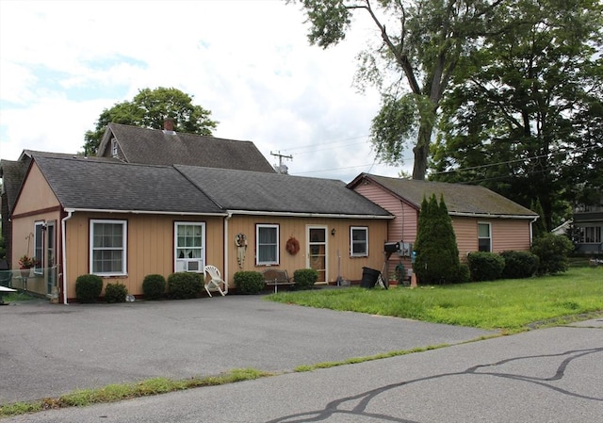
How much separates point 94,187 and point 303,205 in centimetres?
743

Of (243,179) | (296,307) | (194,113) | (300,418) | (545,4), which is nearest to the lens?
(300,418)

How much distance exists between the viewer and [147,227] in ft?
56.6

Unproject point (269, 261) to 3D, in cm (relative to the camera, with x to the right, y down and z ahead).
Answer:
(-109, 173, 2008)

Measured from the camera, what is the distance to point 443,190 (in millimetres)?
26531

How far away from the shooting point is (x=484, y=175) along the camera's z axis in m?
38.4

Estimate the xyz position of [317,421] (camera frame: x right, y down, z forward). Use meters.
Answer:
(0.14, 1.94, 5.35)

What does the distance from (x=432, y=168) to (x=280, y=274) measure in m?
25.5

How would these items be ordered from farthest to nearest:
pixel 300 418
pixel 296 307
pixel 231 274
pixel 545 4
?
pixel 545 4 → pixel 231 274 → pixel 296 307 → pixel 300 418

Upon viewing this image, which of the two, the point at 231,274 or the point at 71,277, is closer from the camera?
the point at 71,277

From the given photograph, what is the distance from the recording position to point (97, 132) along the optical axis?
49.2 m

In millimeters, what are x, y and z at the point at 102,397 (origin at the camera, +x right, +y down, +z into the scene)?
(-2116, 1971, 6160)

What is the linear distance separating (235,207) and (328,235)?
434 centimetres

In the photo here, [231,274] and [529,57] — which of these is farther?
[529,57]

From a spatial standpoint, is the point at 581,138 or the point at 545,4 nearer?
the point at 545,4

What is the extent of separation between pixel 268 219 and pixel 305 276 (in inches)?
92.2

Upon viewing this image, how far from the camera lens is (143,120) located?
47000 mm

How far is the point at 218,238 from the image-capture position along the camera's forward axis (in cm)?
1880

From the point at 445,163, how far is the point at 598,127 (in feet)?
32.8

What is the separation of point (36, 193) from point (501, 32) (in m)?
25.9

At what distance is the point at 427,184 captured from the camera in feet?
88.8

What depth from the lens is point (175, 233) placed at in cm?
1781

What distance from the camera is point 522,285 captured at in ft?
64.5
